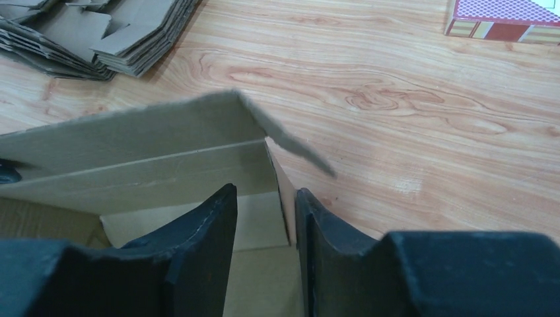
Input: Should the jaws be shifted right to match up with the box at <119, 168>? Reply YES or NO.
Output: NO
